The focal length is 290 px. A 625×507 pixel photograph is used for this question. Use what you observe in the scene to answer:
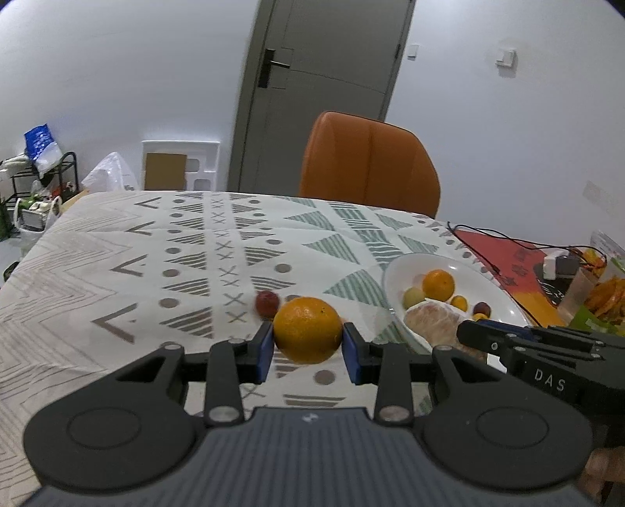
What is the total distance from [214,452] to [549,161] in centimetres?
108.5

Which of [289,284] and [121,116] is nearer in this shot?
[289,284]

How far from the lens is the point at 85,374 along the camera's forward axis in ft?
0.531

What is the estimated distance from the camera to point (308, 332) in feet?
0.432

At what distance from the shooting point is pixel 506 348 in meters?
0.139

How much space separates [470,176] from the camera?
1.044 meters

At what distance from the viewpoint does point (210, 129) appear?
56.33 inches

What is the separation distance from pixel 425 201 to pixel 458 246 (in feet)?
1.337

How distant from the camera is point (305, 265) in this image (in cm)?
34.0

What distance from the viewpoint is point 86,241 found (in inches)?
11.35

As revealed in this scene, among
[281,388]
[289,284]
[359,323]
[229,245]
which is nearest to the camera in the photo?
[281,388]

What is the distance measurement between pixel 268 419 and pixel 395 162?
0.872 m

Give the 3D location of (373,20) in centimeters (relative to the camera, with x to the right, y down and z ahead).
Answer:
(37.1, -140.3, 123.9)

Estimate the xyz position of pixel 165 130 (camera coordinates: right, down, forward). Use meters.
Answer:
(-0.802, -0.722, 1.356)

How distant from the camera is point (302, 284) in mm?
317

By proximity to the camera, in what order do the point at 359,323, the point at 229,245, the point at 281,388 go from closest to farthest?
1. the point at 281,388
2. the point at 359,323
3. the point at 229,245

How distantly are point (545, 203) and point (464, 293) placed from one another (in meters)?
0.710

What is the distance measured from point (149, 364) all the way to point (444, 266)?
1.203 feet

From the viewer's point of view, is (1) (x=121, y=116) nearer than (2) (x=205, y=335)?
No

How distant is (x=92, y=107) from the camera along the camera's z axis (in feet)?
3.675

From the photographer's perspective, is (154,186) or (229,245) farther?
(154,186)

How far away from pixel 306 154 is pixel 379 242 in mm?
351

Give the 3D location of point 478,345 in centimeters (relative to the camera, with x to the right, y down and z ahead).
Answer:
(11.2, 5.6, 16.3)
